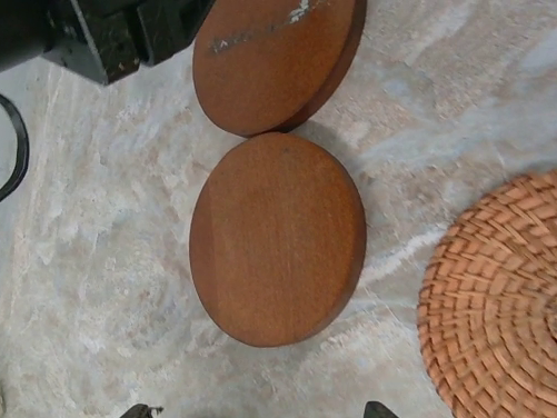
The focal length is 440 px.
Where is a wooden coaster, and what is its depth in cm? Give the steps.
Pixel: (279, 234)
Edge pixels: (277, 133), (277, 345)
Size in the image = 345 − 133 = 212 px
True size ≈ 10.6 cm
Distance = focal length × true size ÷ size in the image = 440 × 10.6 ÷ 212 = 22.0 cm
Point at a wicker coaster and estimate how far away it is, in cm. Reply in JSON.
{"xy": [508, 299], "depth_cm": 15.5}
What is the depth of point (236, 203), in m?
0.237
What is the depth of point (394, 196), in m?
0.190
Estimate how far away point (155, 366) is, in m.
0.298
